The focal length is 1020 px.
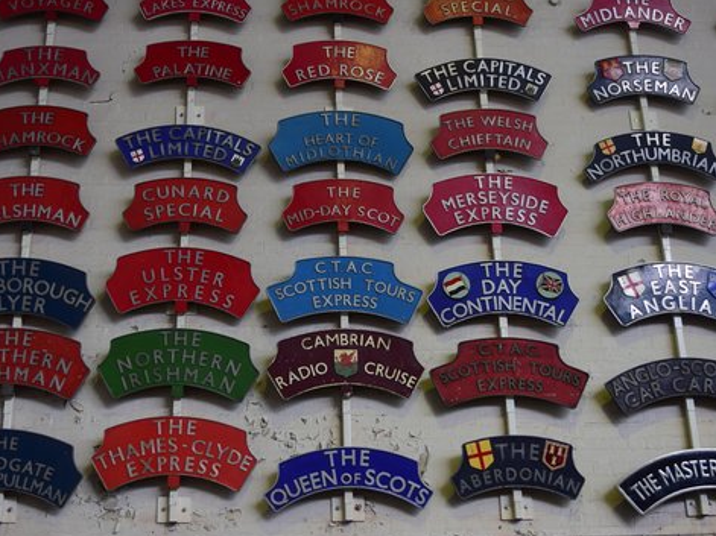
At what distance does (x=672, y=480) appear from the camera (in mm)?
5474

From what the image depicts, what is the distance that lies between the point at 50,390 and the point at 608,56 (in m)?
4.06

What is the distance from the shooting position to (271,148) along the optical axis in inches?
239

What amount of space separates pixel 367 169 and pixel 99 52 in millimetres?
1896

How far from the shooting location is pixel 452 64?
6.37m

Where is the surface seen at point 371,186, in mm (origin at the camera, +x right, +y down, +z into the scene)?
(80, -482, 5987)

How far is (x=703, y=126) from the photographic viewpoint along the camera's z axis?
6.53 m

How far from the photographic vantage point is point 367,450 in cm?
540

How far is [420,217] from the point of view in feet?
20.0

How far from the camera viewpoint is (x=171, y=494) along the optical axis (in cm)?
535

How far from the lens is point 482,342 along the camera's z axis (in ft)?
18.7

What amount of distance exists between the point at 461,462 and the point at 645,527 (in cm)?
105

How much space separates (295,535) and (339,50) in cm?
294

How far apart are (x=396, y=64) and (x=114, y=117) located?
1816 millimetres

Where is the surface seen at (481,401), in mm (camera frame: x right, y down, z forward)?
(684, 744, 5708)

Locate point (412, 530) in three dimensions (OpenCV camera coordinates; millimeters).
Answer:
(288, 1389, 5421)

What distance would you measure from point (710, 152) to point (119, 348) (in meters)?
3.73

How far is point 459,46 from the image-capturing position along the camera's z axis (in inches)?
261
